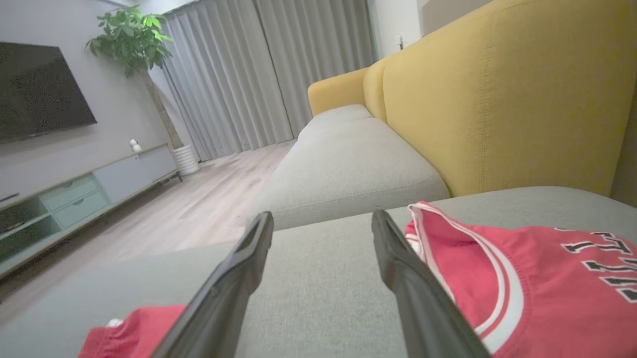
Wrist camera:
Q1. Which is further off, the jersey seen at (522, 268) or the potted plant seen at (134, 35)? Use a full sentence.
A1. Of the two, the jersey seen at (522, 268) and the potted plant seen at (134, 35), the farther is the potted plant.

Q2. So which is further, the surface at (75, 152) or the surface at (114, 73)? Use a full sentence.
A2. For the surface at (75, 152) versus the surface at (114, 73), the deeper object is the surface at (114, 73).

Q3. Which is closer: the surface at (84, 15), the surface at (318, 299)? Use a full sentence.
A3. Between the surface at (84, 15) and the surface at (318, 299), the one more in the foreground is the surface at (318, 299).

Q4. For this image, determine the depth of the surface at (263, 190). Use a full sentence.
A4. From the lens, the surface at (263, 190) is about 0.79 meters away.

Q5. From the camera, how far is the surface at (423, 234)? Use a full sentence.
A5. From where the picture was taken, the surface at (423, 234) is about 0.27 meters away.

